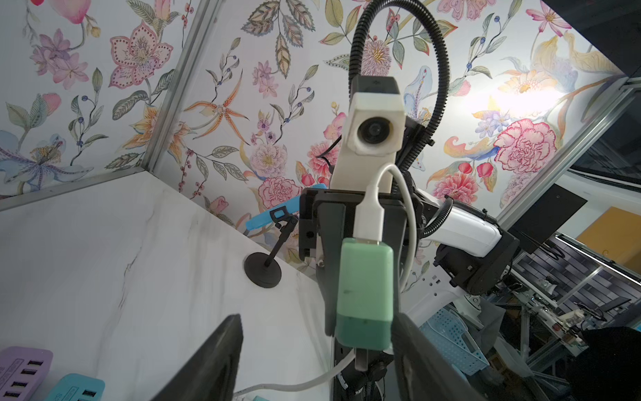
The spot at pixel <316, 166> is at a depth of 29.1 inches.
Straight-line distance, the spot at pixel <268, 186> to the spot at pixel <316, 166>: 6.8 inches.
From where the picture was taken, the spot at pixel <279, 53> is about 25.8 inches away.
The spot at pixel <423, 276> lies at roughly 18.8 inches from the camera.
In the real scene, the spot at pixel <78, 384> and the spot at pixel <145, 375> are separated by 3.3 inches, point to point.
Given the spot at pixel <274, 370> and the spot at pixel <145, 375>, the farther one from the lens is the spot at pixel <274, 370>.
Between the spot at pixel <78, 384> and the spot at pixel <268, 186>, the one that comes first in depth is the spot at pixel <78, 384>.
The distance of the spot at pixel <423, 276> from the spot at pixel <274, 370> is about 13.7 inches.
